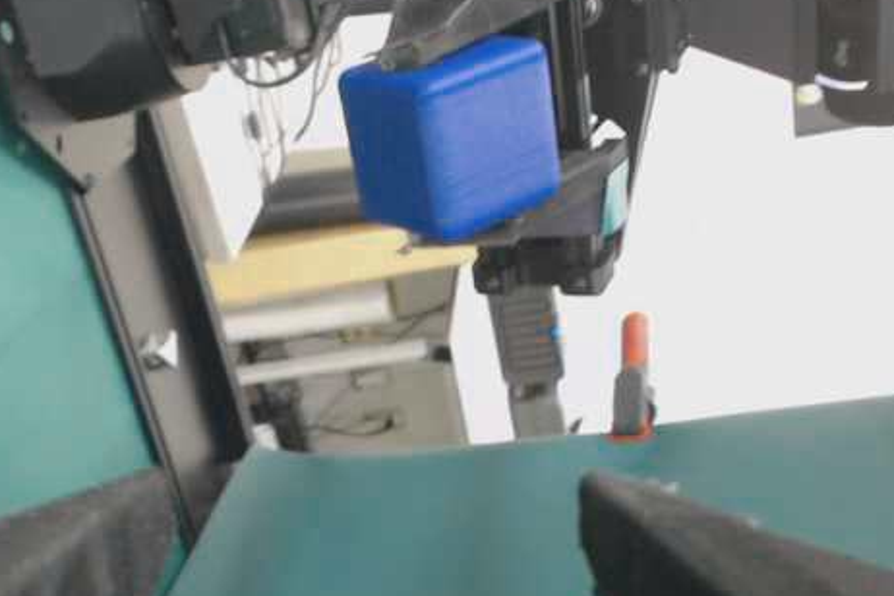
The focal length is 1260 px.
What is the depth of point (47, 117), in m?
0.68
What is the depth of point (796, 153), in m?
2.04
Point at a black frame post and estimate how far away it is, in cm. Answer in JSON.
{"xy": [182, 358], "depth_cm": 87.0}
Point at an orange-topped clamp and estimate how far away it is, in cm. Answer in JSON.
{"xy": [635, 368], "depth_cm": 91.8}
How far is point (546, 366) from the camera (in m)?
2.09
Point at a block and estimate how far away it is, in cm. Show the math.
Position in the image: (451, 134)
Edges: (352, 163), (553, 123)
Span in pixels = √((553 − 352)² + (163 − 123)²) = 205 px
Real span ≈ 5.2 cm
Depth = focal length × real span / span in pixels = 1260 × 5.2 / 205 = 32.0 cm
